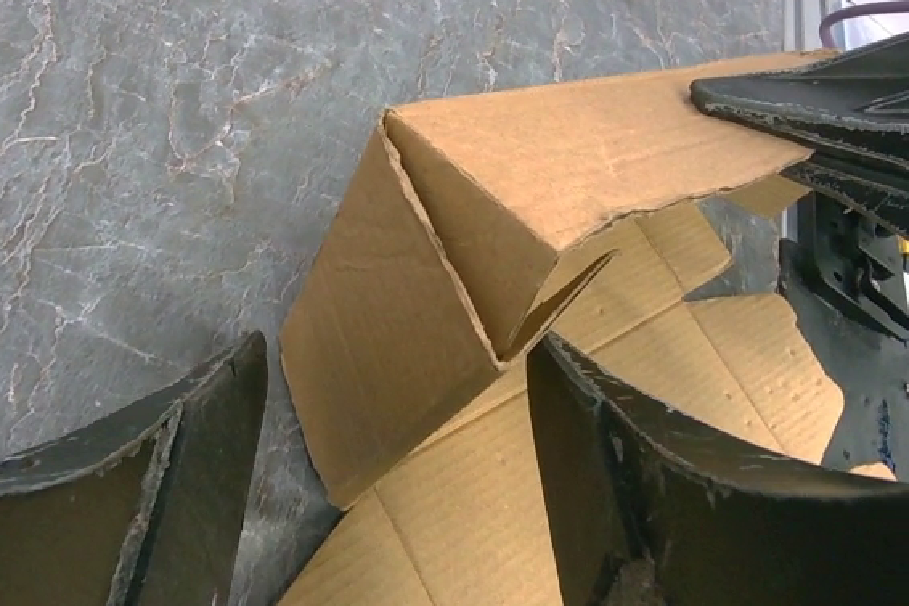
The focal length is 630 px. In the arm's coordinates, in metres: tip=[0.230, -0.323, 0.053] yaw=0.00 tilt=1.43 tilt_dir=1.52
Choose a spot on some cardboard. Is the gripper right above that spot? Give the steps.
Cardboard: at (508, 216)
Spot straight below the gripper: (395, 349)
Gap right in the image: about -0.005 m, ignoring height (the point only appears right of the landing spot because of the viewpoint)
Gap up in the image: about -0.004 m
Image right, in the arm's axes = (cos(yaw), sin(yaw)) = (cos(0.00), sin(0.00)) = (1.000, 0.000)
Image up, in the arm's axes = (-sin(yaw), cos(yaw)) = (0.000, 1.000)
Move = gap right * image right + gap up * image up = -0.005 * (1.000, 0.000) + (-0.004) * (0.000, 1.000) = (-0.005, -0.004) m
Target = tip + move = (0.230, -0.323) + (-0.005, -0.004) = (0.225, -0.327) m
Length of the move = sqrt((-0.005)^2 + (-0.004)^2) = 0.006 m
Lined up (within 0.02 m)? 0.006 < 0.02, so yes
